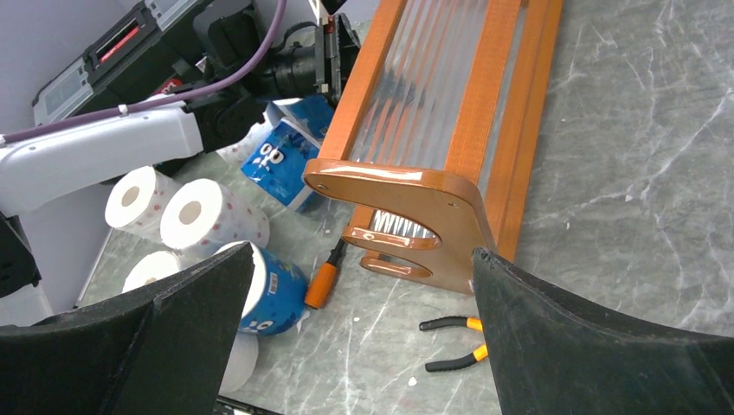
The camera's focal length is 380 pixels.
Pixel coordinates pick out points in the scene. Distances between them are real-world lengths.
Report the point-to-point distance between point (208, 388) and point (527, 243). 423 millimeters
Report the point-to-point distance between point (637, 50) and point (152, 327). 638 millimeters
Report the point-to-point distance between point (556, 99) and point (674, 255). 247 millimeters
